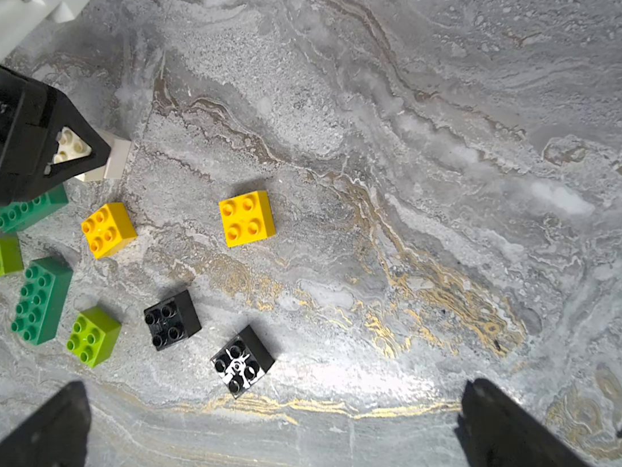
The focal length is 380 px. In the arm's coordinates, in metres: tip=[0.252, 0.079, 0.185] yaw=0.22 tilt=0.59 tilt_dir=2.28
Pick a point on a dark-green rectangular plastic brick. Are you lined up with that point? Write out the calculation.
Dark-green rectangular plastic brick: at (19, 214)
Spot straight below the gripper: (360, 277)
Offset right in the image ≈ -0.298 m
Offset up in the image ≈ 0.036 m
Image right, in the arm's axes = (cos(yaw), sin(yaw)) = (cos(0.22), sin(0.22)) = (0.976, 0.218)
Image up, in the arm's axes = (-sin(yaw), cos(yaw)) = (-0.218, 0.976)
Move = offset right · image right + offset up · image up = -0.298 · (0.976, 0.218) + 0.036 · (-0.218, 0.976) = (-0.299, -0.030) m
New position = tip + move = (0.252, 0.079) + (-0.299, -0.030) = (-0.047, 0.049) m
Distance to move = √((-0.299)² + (-0.030)²) = 0.301 m
Lined up (within 0.02 m)? 0.301 ≥ 0.02, so no
